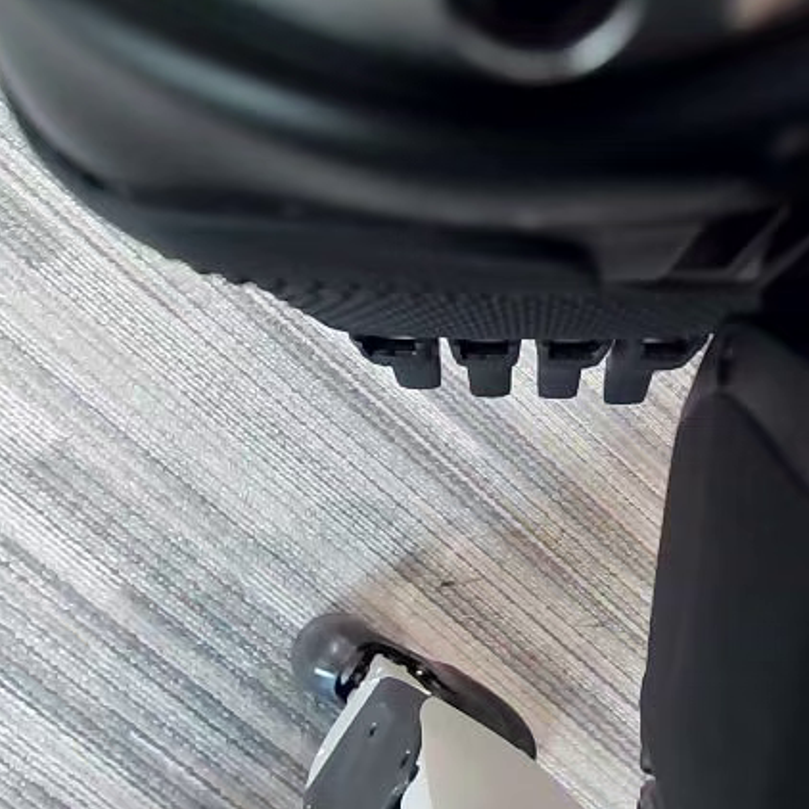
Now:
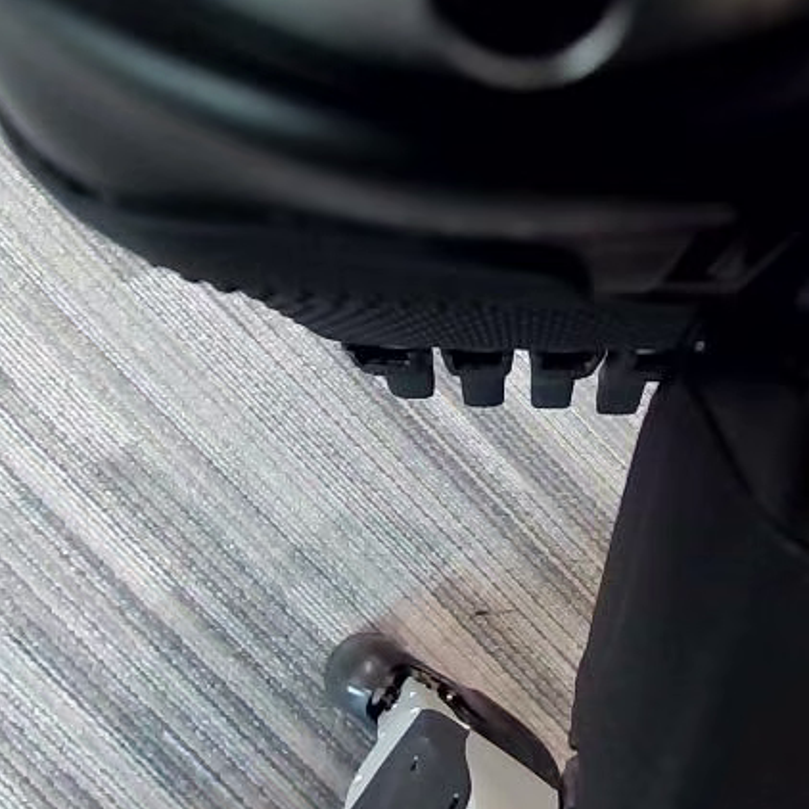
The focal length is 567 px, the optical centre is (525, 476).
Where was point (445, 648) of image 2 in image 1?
[413, 622]
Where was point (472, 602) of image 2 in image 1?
[437, 574]
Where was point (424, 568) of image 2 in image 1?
[384, 544]
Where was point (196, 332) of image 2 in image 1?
[116, 316]
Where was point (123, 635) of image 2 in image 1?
[76, 639]
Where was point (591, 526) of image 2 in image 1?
[551, 487]
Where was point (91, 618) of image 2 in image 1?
[39, 624]
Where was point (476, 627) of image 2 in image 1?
[443, 599]
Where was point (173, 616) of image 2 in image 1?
[126, 615]
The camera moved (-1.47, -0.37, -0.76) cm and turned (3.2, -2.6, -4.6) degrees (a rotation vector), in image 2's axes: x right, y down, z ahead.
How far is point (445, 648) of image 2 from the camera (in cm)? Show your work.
In image 1: (413, 622)
Lens distortion: small
Corrected for the turn = (413, 622) rotated by (-3.2, 2.6, 4.6) degrees = (425, 646)
Shift in x = 425 - 445 = -20 px
Pixels from centre = 425 - 525 = -100 px
Depth = (focal length * move right - pixels from centre * move ahead) / shift = (567 * (-1.47) - (-100) * (-0.76)) / (-20) = (-833.49 - 76) / (-20) = -909.49 / (-20) = 45.5 cm
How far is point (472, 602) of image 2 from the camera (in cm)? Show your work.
In image 1: (437, 574)
Lens distortion: small
Corrected for the turn = (437, 574) rotated by (-3.2, 2.6, 4.6) degrees = (453, 600)
Shift in x = 453 - 472 = -19 px
Pixels from centre = 453 - 525 = -72 px
Depth = (focal length * move right - pixels from centre * move ahead) / shift = (567 * (-1.47) - (-72) * (-0.76)) / (-19) = (-833.49 - 54.72) / (-19) = -888.21 / (-19) = 46.7 cm
